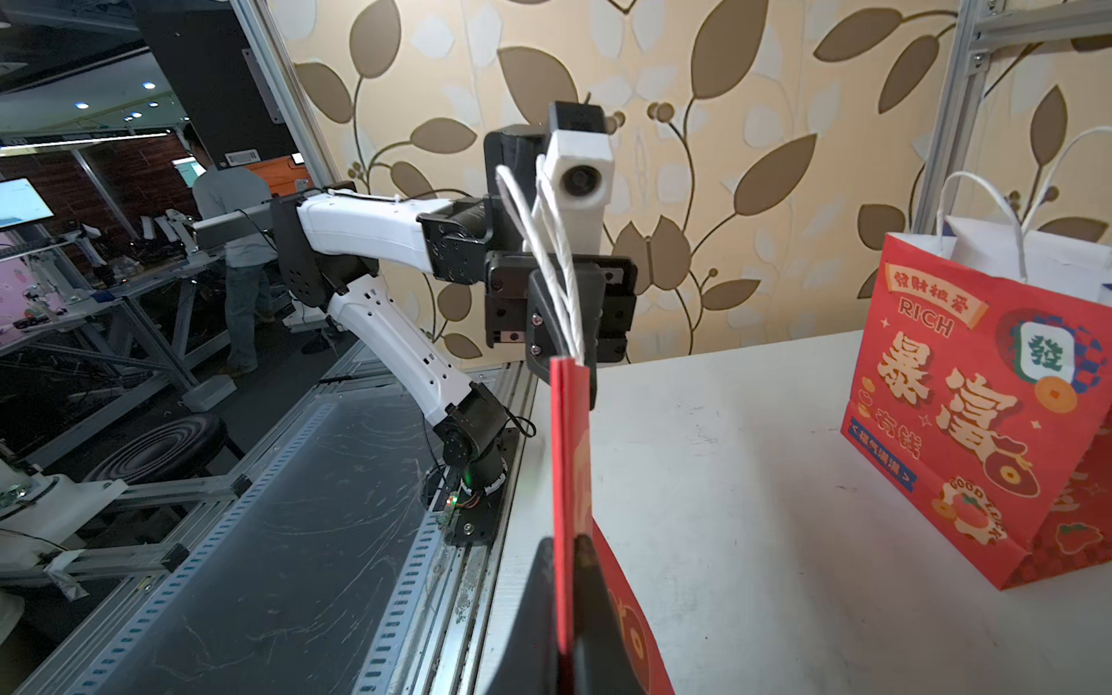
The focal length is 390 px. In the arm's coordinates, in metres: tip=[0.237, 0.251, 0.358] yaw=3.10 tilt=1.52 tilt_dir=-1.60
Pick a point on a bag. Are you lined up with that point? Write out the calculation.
Bag: pixel (979, 413)
Going straight down, the gripper lands: below the picture
Error right in the picture ≈ 0.334 m
Error up in the picture ≈ 0.217 m
Picture right, in the arm's axes = (cos(yaw), sin(yaw)) = (cos(3.10), sin(3.10)) = (-0.999, 0.042)
Picture up, in the arm's axes = (-sin(yaw), cos(yaw)) = (-0.042, -0.999)
Move = error right × picture right + error up × picture up = 0.334 × (-0.999, 0.042) + 0.217 × (-0.042, -0.999) = (-0.343, -0.203) m
Target = tip + move = (0.237, 0.251) + (-0.343, -0.203) = (-0.106, 0.048) m
Length of the move = √((-0.343)² + (-0.203)²) = 0.399 m
Lined up (within 0.02 m)? 0.399 ≥ 0.02, so no
